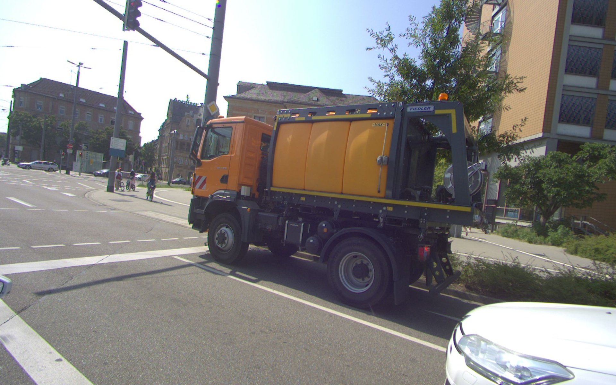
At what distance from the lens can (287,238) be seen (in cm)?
791

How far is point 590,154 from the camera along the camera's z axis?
2038cm

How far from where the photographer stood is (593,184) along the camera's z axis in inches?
772

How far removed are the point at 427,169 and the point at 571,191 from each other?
18.8 metres

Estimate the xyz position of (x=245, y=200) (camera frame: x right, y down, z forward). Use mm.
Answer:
(-1295, -11, 6438)

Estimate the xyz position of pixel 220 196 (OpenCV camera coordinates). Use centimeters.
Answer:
(-186, -9, 664)

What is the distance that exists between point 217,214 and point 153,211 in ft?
29.7

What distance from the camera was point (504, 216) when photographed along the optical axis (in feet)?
96.2

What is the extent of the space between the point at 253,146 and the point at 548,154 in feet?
83.9

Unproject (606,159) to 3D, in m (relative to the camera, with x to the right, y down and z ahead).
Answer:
(17.38, -2.34, 18.51)

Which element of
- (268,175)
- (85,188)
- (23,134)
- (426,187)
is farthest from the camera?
(23,134)

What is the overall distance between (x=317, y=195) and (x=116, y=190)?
80.9ft

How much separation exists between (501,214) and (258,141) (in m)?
29.3

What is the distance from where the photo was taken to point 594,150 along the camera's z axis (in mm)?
20368

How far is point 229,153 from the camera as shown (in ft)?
21.9

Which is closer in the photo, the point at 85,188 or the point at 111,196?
the point at 111,196

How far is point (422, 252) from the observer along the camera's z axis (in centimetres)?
443

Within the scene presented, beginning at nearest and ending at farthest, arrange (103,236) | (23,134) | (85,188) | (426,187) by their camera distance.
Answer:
1. (426,187)
2. (103,236)
3. (85,188)
4. (23,134)

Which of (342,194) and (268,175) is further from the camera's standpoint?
(268,175)

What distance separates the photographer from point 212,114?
1202 centimetres

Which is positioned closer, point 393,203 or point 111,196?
point 393,203

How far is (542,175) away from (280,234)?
21.7 m

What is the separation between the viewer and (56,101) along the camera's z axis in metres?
72.9
